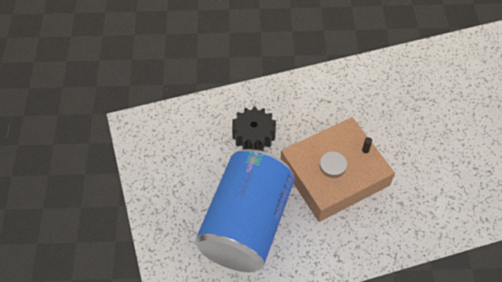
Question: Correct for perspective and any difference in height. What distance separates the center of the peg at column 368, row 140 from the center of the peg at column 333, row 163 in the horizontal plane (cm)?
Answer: 4.3 centimetres

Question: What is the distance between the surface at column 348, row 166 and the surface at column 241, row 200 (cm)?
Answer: 13.9 centimetres

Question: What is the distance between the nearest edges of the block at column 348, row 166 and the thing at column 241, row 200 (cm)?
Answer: 0.8 centimetres

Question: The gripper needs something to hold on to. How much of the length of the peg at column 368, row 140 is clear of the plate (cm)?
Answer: 2.1 centimetres

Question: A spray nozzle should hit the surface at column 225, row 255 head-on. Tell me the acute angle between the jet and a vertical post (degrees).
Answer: 90 degrees

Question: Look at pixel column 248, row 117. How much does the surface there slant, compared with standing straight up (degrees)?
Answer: 90 degrees

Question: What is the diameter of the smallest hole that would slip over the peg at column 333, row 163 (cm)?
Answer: 2.9 centimetres

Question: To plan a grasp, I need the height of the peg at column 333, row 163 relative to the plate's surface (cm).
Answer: 0.8 centimetres

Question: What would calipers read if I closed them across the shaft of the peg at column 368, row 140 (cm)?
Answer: 0.9 centimetres

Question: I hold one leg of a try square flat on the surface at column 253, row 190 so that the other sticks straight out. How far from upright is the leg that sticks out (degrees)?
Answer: 9 degrees

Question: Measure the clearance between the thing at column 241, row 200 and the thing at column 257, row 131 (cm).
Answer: 3.2 centimetres

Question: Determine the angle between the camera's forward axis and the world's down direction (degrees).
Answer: 32 degrees

